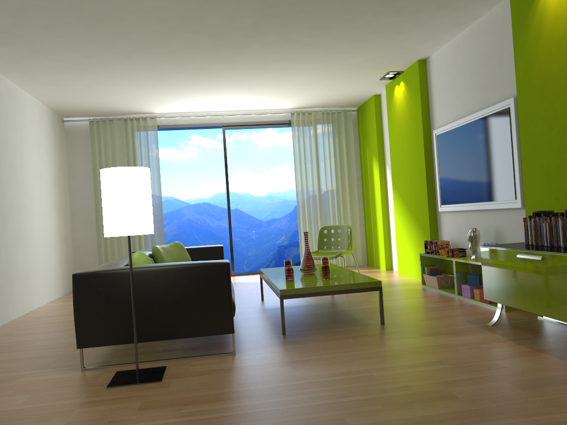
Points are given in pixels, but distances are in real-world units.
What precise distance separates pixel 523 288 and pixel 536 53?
5.89 ft

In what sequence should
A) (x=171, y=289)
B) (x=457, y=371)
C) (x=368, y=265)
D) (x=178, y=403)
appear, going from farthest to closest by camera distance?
1. (x=368, y=265)
2. (x=171, y=289)
3. (x=457, y=371)
4. (x=178, y=403)

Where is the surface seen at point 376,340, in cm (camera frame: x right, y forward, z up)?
(64, 341, -89)

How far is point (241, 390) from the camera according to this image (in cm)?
258

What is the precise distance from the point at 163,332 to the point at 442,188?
3614 millimetres

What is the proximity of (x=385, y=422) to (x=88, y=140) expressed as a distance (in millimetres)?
6828

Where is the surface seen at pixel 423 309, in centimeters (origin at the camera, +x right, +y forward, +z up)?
(123, 433, -86)

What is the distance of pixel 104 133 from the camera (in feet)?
24.8

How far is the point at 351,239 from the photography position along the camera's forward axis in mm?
5980

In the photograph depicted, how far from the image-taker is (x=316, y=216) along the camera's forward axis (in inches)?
315

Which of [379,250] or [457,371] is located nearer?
[457,371]

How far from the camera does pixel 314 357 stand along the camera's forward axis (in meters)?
3.08

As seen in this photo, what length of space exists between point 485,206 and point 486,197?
0.09 metres

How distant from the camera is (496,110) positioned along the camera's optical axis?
4.39m

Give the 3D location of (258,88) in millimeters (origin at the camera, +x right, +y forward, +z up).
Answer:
(-330, 6575, 1657)

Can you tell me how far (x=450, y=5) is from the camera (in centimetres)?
427

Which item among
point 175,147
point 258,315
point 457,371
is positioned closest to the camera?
point 457,371

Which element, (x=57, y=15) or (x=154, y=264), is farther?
(x=57, y=15)

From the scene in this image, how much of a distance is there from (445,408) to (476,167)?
313cm

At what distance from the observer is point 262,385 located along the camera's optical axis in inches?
104

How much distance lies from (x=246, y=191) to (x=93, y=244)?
22.6 feet

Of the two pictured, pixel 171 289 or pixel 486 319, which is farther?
pixel 486 319

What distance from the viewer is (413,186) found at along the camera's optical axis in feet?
20.1
